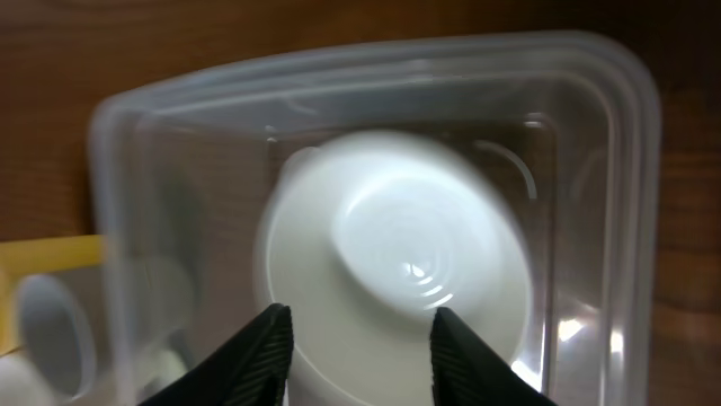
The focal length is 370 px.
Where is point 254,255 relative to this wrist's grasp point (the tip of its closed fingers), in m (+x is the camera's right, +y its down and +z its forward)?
(-0.069, 0.001, 0.149)

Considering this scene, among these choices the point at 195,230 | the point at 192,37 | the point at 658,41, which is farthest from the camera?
the point at 195,230

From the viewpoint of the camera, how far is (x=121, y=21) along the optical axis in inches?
10.48

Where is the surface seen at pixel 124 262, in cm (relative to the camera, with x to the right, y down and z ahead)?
(-17.6, 4.6, 27.4)

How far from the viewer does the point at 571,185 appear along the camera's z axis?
0.530ft

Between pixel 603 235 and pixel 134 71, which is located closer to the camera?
pixel 603 235

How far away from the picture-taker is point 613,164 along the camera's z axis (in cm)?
15.4

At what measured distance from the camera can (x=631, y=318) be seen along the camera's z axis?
15.9 cm

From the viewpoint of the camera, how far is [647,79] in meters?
0.145

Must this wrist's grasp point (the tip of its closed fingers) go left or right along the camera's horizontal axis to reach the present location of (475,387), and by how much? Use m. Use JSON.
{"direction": "right", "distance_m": 0.021}

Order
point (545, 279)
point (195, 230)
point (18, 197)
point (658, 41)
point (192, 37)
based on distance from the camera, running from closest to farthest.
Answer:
point (658, 41)
point (545, 279)
point (192, 37)
point (195, 230)
point (18, 197)

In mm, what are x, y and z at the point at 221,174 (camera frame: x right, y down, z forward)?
(-92, -18, 247)

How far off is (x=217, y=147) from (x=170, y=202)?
0.065 m

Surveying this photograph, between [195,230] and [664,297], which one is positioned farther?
[195,230]

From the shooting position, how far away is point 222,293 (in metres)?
0.262

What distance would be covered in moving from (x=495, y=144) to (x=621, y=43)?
6.2 centimetres

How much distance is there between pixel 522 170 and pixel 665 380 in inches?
4.29

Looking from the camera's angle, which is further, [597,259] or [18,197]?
[18,197]

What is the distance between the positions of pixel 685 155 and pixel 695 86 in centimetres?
2.6

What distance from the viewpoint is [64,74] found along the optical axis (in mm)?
303

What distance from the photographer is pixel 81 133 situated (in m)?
0.305

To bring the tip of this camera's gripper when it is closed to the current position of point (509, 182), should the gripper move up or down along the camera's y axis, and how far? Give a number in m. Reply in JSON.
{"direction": "up", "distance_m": 0.044}

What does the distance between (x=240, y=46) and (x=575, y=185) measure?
7.91 inches

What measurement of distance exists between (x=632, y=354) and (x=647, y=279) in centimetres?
3.6

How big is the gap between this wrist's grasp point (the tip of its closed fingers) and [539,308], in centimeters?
11.9

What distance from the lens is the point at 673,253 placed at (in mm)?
149

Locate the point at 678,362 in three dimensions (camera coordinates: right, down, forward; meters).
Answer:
(0.137, 0.069, 0.155)
